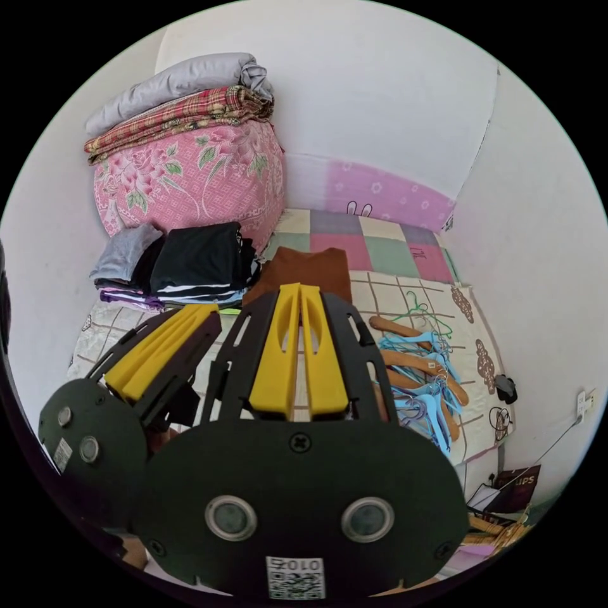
If I'm looking through this camera, how far away is the spot at [363, 230]? Answer in m. Just the number. -> 0.954
Which is further off, the spot at [232, 169] or the spot at [301, 207]? -> spot at [301, 207]
Estimate the camera's range to the spot at [426, 252]. Answer in m. Just the number. -> 0.905
Check which of the spot at [227, 290] and the spot at [321, 183] is farther from the camera. -> spot at [321, 183]
How far away does the spot at [233, 285] sit from the point where this was shot? Answer in m. Just the number. -> 0.431
